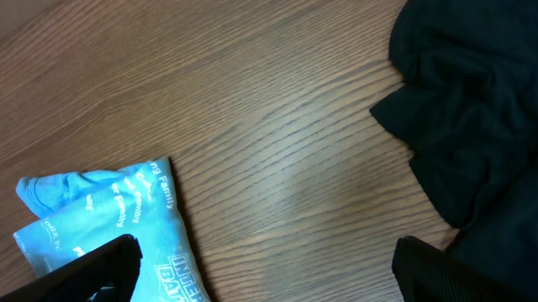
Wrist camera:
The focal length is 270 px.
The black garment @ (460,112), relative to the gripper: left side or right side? Should be right.
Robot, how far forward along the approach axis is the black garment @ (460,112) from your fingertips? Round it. About 16 centimetres.
